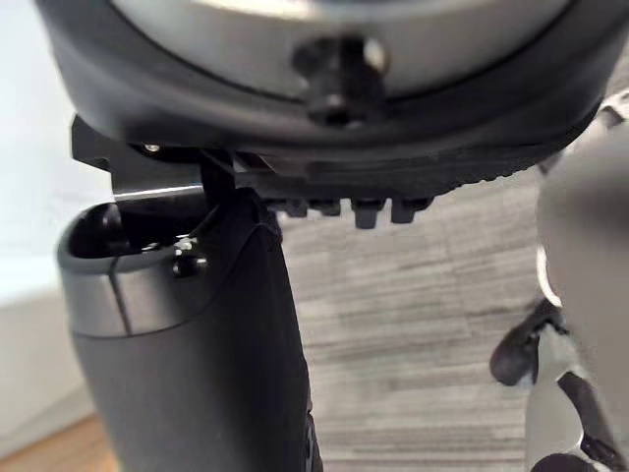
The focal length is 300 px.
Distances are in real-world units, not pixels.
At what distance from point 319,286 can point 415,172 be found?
24.83 inches

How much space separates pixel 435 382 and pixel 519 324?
0.650ft

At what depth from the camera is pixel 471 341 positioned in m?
0.585

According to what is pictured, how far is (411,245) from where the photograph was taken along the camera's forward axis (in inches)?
24.06

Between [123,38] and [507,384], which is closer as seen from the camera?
[123,38]

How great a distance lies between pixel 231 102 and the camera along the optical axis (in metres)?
0.048

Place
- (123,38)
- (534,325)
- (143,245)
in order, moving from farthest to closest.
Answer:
(534,325) > (143,245) > (123,38)

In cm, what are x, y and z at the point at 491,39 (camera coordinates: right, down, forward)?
(2.5, -3.0, 4.4)

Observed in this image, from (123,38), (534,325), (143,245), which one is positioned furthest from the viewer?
(534,325)

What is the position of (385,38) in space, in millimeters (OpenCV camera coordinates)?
(9, -29, 43)

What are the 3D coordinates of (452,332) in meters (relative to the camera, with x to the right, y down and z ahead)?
(0.263, 0.185, 0.592)

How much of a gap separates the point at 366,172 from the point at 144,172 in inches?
1.89

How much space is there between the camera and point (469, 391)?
58.5 cm

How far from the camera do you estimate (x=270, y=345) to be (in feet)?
0.215

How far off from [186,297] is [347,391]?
717 millimetres

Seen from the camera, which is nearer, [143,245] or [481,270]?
[143,245]

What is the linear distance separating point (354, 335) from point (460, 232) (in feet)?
1.032

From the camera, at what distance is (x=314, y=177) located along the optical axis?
0.075 meters

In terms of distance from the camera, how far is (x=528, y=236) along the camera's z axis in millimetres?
535

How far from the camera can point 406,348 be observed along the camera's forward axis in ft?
2.047

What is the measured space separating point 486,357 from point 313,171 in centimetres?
64.4

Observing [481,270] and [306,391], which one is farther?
[481,270]

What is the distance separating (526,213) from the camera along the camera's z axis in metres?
0.532
